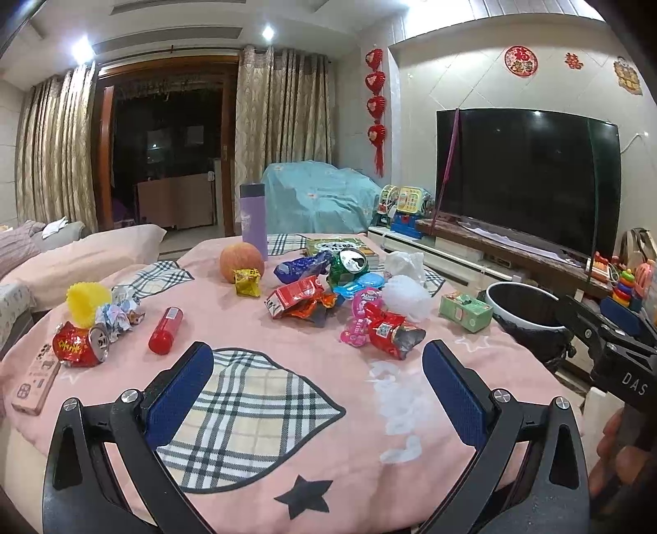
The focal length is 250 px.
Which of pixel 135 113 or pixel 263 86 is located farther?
pixel 135 113

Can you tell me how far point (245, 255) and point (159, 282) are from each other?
20.9cm

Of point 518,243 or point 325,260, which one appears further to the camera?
point 518,243

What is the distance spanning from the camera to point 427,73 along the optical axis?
1415 millimetres

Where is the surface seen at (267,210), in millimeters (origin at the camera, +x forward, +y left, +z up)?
(2251, 440, 544)

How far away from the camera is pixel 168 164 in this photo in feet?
9.842

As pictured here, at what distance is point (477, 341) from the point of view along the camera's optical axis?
0.305 m

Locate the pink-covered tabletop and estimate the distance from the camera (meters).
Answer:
(255, 325), 0.365 meters

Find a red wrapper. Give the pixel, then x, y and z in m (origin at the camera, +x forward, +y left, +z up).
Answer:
[392,334], at (0.274, -0.088, -0.073)

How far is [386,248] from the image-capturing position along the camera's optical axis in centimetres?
175.7

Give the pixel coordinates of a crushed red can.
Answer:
[80, 344]

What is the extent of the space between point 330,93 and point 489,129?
6.695ft

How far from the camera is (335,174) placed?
2.116 metres

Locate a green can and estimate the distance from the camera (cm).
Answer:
[349, 265], 42.8 cm

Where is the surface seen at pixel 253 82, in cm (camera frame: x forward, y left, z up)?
(199.7, 63.2, 189.3)

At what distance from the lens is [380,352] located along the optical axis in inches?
12.06

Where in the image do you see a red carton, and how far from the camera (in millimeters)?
(294, 296), 372 millimeters

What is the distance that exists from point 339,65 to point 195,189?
8.710ft

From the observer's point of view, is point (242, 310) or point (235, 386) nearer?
point (235, 386)

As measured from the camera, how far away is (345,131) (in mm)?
2489

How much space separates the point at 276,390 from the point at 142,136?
3951mm

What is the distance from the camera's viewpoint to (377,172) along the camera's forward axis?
81.73 inches
